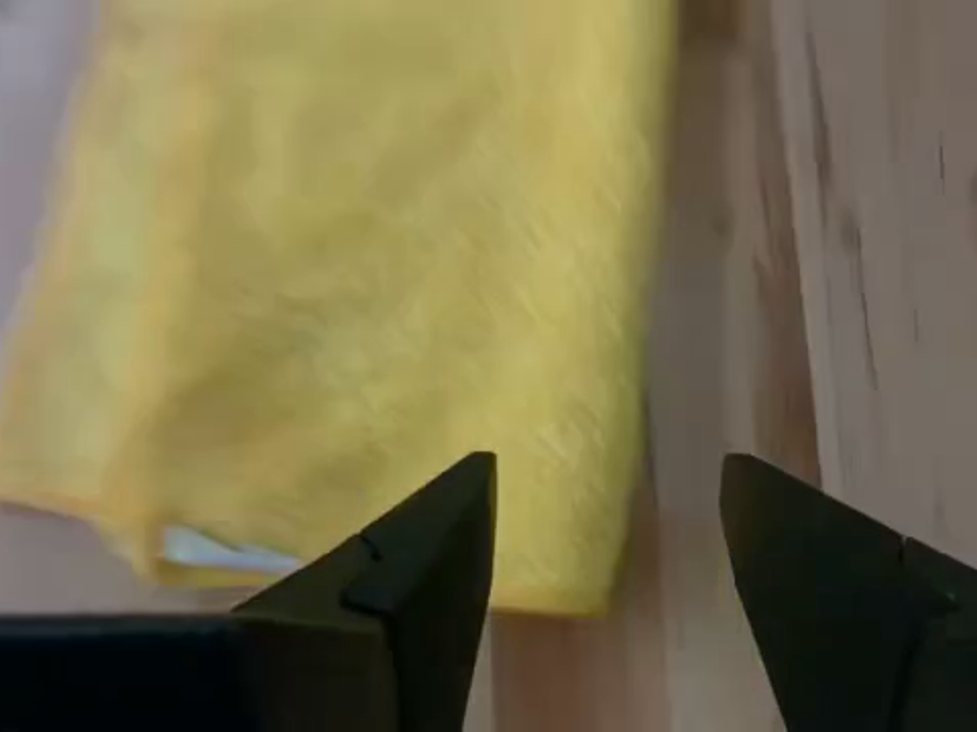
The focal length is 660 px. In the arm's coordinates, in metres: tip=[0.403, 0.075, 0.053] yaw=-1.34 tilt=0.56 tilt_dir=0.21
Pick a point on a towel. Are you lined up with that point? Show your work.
Towel: pixel (332, 306)
Where the gripper would land: (600, 495)
Gap right in the image ~ -0.069 m
Gap up in the image ~ 0.050 m
Image right, in the arm's axes = (cos(yaw), sin(yaw)) = (cos(-1.34), sin(-1.34)) = (0.229, -0.973)
Image up, in the arm's axes = (-sin(yaw), cos(yaw)) = (0.973, 0.229)
Move = gap right * image right + gap up * image up = -0.069 * (0.229, -0.973) + 0.050 * (0.973, 0.229) = (0.033, 0.079) m
New position = tip + move = (0.403, 0.075) + (0.033, 0.079) = (0.436, 0.154) m
Distance to move = sqrt(0.033**2 + 0.079**2) = 0.086 m
Lined up (within 0.02 m)? 0.086 >= 0.02, so no
